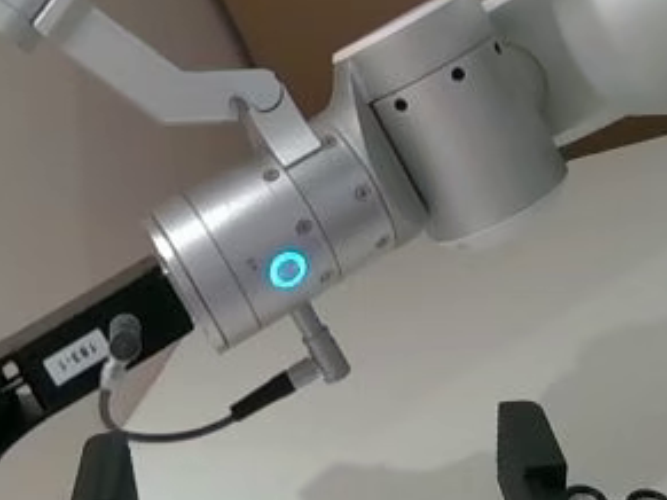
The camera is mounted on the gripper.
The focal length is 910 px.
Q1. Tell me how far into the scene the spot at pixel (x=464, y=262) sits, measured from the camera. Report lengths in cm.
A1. 67.6 centimetres

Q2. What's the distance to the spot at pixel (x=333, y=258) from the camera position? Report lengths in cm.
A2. 30.9 centimetres

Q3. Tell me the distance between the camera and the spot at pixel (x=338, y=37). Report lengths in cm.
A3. 83.4 centimetres

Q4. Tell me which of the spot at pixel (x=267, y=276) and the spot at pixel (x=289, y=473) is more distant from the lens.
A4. the spot at pixel (x=289, y=473)

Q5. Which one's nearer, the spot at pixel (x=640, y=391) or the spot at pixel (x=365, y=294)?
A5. the spot at pixel (x=640, y=391)

